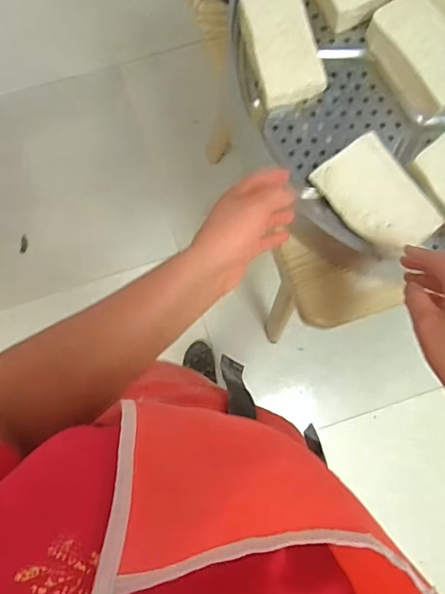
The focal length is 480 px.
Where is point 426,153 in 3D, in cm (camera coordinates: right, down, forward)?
(23.0, -16.1, 55.0)

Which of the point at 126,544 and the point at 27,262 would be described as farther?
the point at 27,262

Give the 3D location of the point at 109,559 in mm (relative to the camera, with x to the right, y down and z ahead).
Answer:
(-44, 101, 181)

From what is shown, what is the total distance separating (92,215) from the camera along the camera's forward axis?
1.47 m

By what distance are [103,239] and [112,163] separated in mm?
228

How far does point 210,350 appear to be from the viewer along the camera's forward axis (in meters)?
1.31

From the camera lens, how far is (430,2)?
56.5 centimetres

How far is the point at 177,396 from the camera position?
1.468ft

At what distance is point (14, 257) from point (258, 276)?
713 millimetres

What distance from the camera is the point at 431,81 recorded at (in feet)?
1.84

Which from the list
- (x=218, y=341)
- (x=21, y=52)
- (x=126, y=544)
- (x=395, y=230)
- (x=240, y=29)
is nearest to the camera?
(x=126, y=544)

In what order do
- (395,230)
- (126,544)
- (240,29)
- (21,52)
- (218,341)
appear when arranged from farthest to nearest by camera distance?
1. (21,52)
2. (218,341)
3. (240,29)
4. (395,230)
5. (126,544)

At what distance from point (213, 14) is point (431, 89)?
34.1 cm

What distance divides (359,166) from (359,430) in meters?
0.99

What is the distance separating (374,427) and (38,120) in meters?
1.29

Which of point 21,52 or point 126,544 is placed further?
point 21,52

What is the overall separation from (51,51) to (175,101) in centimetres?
45.9

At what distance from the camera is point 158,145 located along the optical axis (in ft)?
4.74

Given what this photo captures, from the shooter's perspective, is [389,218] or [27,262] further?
[27,262]

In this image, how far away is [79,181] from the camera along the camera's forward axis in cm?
145.3

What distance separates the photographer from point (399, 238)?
544mm

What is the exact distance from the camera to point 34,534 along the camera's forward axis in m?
0.19

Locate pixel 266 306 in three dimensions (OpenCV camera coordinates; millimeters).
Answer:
(120, 28, 1323)
